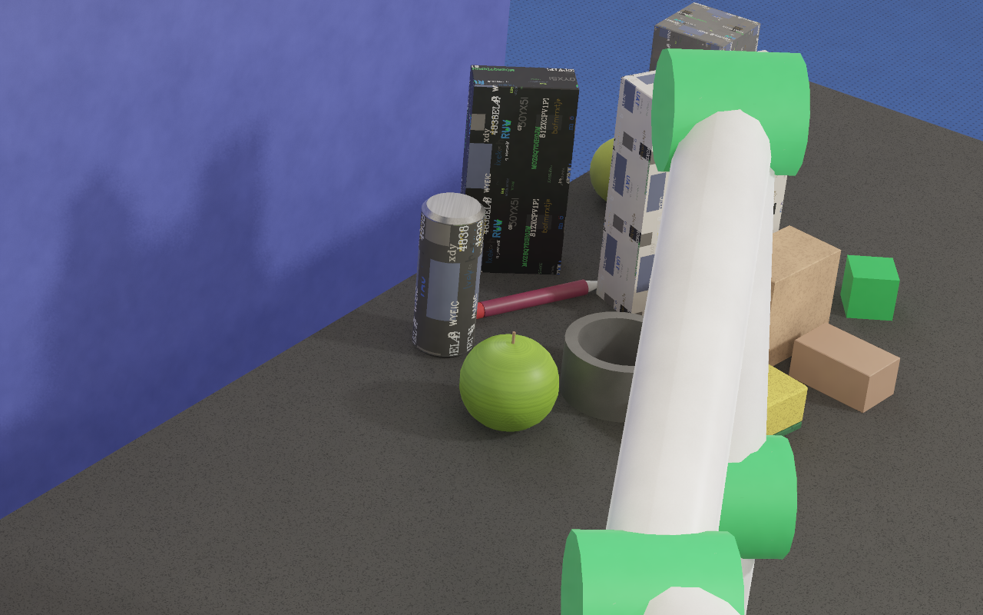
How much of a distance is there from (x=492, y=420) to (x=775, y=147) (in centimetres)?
44.6

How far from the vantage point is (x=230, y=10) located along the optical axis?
2326 millimetres

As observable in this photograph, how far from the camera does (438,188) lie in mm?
2774

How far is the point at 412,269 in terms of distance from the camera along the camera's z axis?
2.79 metres

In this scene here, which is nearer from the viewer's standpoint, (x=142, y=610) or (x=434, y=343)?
(x=142, y=610)

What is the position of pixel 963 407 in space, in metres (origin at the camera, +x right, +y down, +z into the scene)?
(0.398, 0.084, 1.985)

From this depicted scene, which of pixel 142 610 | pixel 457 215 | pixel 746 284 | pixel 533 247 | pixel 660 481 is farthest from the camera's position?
pixel 533 247

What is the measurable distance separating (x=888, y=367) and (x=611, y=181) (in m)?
0.29

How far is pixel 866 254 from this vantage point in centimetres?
220.8

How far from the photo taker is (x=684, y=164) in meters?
1.48

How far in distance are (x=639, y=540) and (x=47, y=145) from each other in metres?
1.05

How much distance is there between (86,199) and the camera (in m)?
2.25

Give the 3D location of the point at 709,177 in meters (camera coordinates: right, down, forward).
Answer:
(0.135, -0.080, 1.459)

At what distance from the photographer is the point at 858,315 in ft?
6.89

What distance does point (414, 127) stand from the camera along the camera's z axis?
8.804 feet

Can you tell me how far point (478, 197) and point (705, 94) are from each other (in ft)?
1.99

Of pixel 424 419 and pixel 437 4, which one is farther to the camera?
pixel 437 4
